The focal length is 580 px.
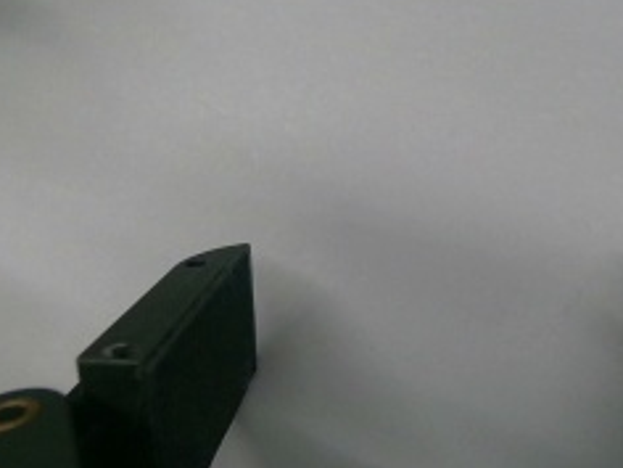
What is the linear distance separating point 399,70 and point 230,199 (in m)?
0.05

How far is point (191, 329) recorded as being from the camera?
0.235ft

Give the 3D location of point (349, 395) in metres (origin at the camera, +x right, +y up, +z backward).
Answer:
(0.007, -0.028, -0.100)

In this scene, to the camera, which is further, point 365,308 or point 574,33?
point 574,33

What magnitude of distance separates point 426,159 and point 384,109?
0.02 metres

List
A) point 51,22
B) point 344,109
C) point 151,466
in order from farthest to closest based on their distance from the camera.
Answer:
point 51,22
point 344,109
point 151,466

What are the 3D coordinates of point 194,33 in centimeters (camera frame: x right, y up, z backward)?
(-2.9, 5.1, -15.3)

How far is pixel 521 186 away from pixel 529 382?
42 mm

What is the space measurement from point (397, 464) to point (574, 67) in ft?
0.33

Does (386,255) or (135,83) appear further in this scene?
(135,83)

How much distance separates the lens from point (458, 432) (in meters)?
0.09

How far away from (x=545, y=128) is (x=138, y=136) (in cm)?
9.2

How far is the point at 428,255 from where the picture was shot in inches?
4.41

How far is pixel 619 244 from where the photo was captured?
0.352 feet

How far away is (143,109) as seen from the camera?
0.462 ft

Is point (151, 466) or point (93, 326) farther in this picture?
point (93, 326)

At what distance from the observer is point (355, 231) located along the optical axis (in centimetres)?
11.7

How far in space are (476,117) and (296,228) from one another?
0.160 feet

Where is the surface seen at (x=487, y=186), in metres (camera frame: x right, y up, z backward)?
(0.037, 0.010, -0.118)

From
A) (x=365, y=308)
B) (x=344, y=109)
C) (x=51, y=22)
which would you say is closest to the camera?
(x=365, y=308)

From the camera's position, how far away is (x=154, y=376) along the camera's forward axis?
0.209ft

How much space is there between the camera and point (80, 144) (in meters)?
0.14

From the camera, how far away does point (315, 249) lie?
0.381 feet
